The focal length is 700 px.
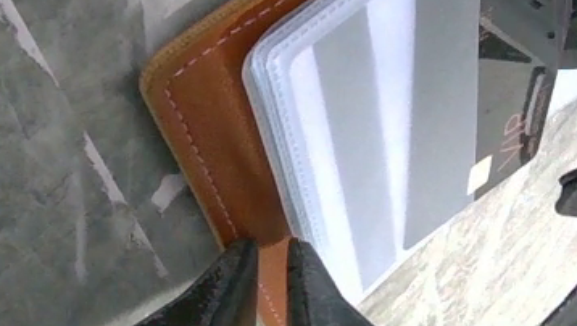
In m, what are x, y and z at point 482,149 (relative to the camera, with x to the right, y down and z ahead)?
(0.050, -0.003, 0.180)

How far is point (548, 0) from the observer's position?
0.157 meters

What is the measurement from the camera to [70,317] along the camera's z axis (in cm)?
13.0

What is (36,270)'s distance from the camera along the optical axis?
11.8 cm

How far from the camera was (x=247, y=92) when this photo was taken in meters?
0.119

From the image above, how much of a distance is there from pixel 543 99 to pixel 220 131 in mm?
102

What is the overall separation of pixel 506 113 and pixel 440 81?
0.036 m

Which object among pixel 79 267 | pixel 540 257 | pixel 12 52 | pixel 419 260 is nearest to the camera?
pixel 12 52

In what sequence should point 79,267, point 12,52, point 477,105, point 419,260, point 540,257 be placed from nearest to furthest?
point 12,52
point 79,267
point 477,105
point 419,260
point 540,257

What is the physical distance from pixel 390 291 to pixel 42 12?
15.3cm

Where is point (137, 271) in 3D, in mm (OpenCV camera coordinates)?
(-29, 21, 135)

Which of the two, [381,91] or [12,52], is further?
[381,91]

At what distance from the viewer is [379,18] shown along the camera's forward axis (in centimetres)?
12.6

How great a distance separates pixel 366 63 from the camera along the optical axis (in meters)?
0.130

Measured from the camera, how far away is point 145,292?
14.1 centimetres

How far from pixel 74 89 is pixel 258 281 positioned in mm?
64

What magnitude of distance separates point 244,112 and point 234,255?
27mm

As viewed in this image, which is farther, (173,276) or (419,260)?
(419,260)

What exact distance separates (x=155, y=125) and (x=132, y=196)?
0.014 metres

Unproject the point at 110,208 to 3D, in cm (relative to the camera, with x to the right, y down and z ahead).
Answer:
(-3.1, 0.8, 12.3)

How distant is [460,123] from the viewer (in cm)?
16.5

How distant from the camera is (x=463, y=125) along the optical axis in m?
0.166

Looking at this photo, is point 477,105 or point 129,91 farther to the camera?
point 477,105
